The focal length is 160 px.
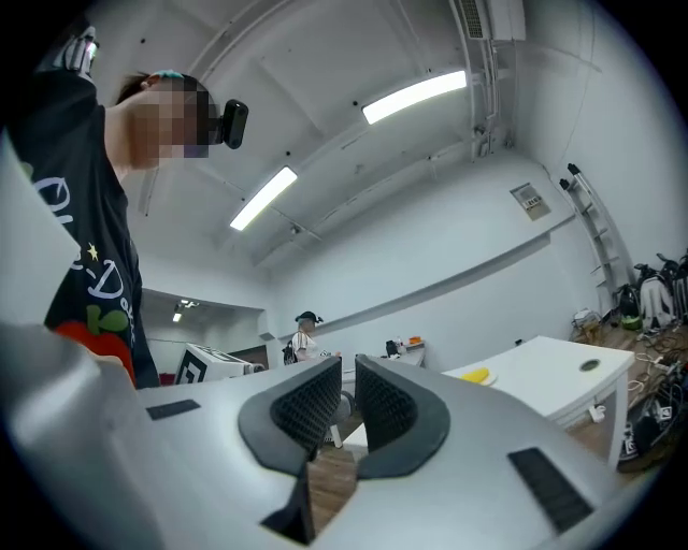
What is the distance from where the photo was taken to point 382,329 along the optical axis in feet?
7.306

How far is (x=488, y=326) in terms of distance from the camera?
5.046 feet

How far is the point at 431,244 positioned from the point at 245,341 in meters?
4.872

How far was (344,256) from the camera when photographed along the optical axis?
276.7 cm

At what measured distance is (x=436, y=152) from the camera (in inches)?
71.05

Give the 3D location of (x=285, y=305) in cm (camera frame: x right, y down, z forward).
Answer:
(-122.1, 66.5, 323.6)

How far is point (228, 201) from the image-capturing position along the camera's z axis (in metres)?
2.177

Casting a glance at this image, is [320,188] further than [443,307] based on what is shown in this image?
Yes

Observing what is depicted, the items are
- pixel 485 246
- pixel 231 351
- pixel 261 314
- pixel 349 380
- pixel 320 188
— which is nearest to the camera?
pixel 349 380

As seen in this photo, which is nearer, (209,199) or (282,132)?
(282,132)

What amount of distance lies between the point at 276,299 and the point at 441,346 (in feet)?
10.511

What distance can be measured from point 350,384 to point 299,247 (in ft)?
8.513

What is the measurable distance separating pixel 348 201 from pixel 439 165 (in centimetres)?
161.3

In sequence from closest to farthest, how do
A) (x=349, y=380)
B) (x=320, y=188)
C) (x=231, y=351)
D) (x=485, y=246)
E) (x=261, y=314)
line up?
(x=349, y=380)
(x=485, y=246)
(x=320, y=188)
(x=261, y=314)
(x=231, y=351)

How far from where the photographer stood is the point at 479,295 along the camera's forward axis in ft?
5.492

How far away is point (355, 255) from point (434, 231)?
1271mm

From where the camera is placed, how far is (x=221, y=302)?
8.285 feet

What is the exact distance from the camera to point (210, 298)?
2366 millimetres

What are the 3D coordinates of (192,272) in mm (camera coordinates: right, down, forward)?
(-2644, -24, 2239)

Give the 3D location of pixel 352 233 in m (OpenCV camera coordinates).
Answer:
(0.138, -0.705, 2.801)

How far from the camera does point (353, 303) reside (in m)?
2.476

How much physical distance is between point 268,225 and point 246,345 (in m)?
3.277

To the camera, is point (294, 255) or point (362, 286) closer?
point (362, 286)
